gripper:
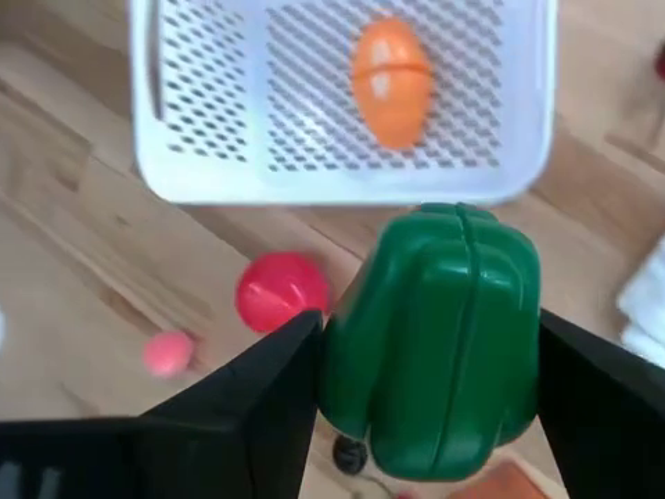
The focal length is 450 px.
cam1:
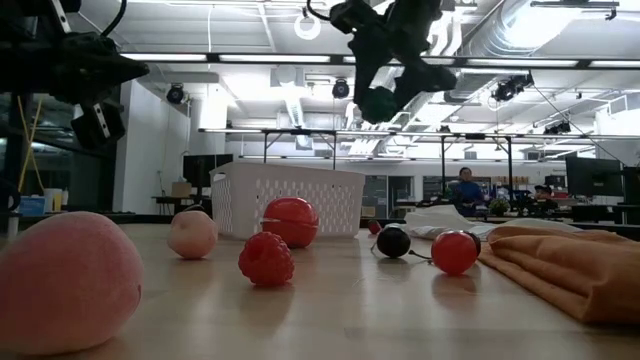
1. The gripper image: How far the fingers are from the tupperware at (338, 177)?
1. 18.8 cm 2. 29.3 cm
1
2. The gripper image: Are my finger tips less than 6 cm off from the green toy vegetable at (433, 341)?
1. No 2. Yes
2
